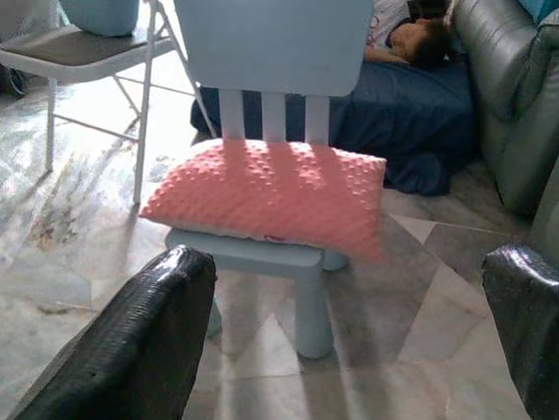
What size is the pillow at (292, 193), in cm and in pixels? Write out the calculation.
True size ≈ 38.1 cm
Opposite edges: (169, 173), (380, 208)
Apparent size = √((380 - 169)² + (208 - 173)²) = 214 px
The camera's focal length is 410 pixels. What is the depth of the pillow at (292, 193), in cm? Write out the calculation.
Distance from the camera = focal length × true size / apparent size = 410 × 38.1 / 214 = 73.0 cm
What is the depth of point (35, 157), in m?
1.362
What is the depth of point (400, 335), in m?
0.885
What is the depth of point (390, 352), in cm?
85.9
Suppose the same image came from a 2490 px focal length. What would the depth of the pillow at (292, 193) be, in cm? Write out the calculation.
Distance from the camera = focal length × true size / apparent size = 2490 × 38.1 / 214 = 443.3 cm
